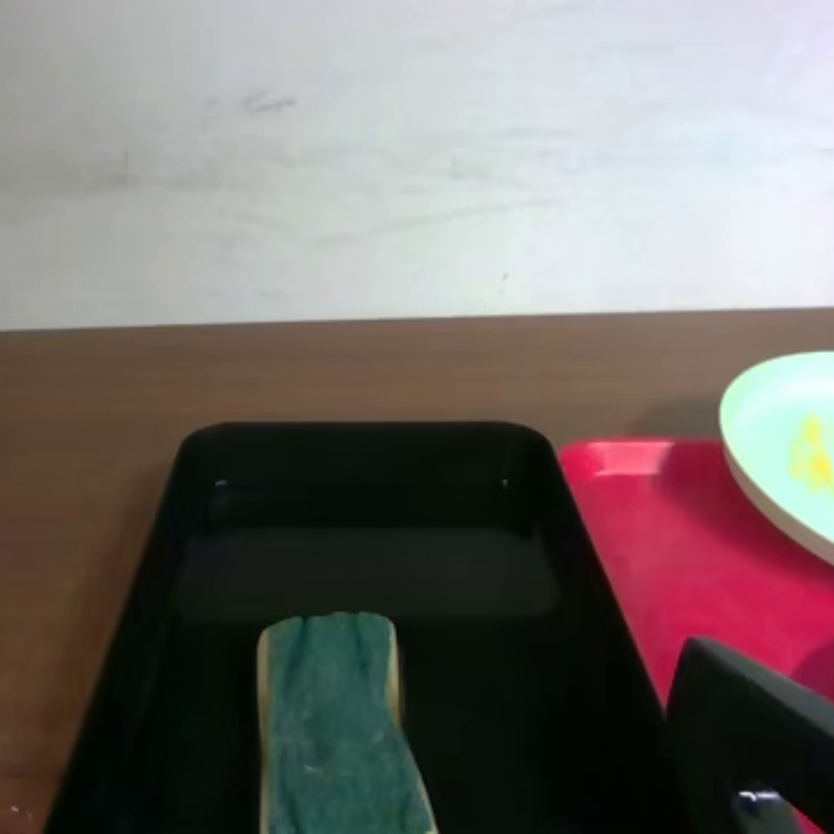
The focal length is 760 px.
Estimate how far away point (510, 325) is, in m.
0.608
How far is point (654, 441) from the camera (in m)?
0.419
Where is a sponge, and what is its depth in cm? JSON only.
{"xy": [341, 779], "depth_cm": 23.2}
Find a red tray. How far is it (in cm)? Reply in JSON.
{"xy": [712, 578], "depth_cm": 34.5}
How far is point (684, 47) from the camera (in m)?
0.526
